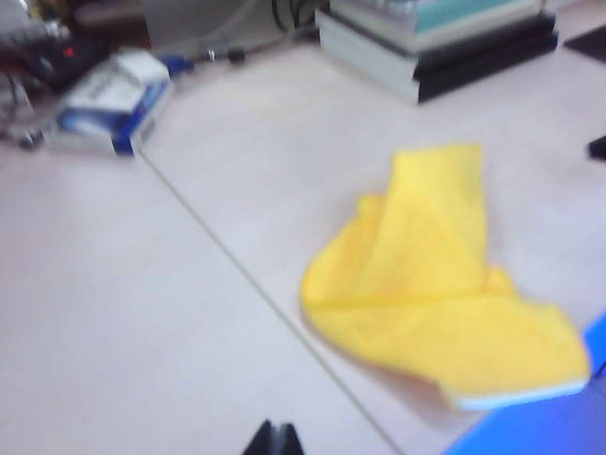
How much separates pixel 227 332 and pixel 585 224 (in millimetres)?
347

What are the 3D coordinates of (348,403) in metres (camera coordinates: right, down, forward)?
(0.031, 0.119, 0.333)

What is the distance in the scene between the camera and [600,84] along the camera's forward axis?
66.4 centimetres

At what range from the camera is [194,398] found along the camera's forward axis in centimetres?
33.8

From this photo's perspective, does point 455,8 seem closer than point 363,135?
No

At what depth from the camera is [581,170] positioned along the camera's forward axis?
524 millimetres

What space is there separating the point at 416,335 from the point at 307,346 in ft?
0.27

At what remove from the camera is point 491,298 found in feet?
1.16

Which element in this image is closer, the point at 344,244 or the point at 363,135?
the point at 344,244

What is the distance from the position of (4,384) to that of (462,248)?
343 mm

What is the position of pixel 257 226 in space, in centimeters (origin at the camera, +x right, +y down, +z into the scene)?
(-4.3, 0.0, 46.2)

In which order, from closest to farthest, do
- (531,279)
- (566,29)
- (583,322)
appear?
(583,322) < (531,279) < (566,29)

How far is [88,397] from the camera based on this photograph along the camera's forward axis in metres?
0.34

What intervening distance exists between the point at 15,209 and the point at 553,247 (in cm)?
50.1

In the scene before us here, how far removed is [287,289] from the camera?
0.41 metres

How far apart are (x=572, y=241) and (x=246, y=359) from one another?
31.3 centimetres

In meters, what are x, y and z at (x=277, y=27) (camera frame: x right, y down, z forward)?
(-0.037, -0.300, 0.751)

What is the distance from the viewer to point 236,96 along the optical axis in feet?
2.10

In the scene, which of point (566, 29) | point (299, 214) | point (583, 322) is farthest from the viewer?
point (566, 29)

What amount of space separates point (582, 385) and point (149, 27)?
62.8cm

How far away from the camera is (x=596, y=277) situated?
41.3cm

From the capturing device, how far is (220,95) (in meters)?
0.64

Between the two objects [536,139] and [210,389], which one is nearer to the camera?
[210,389]
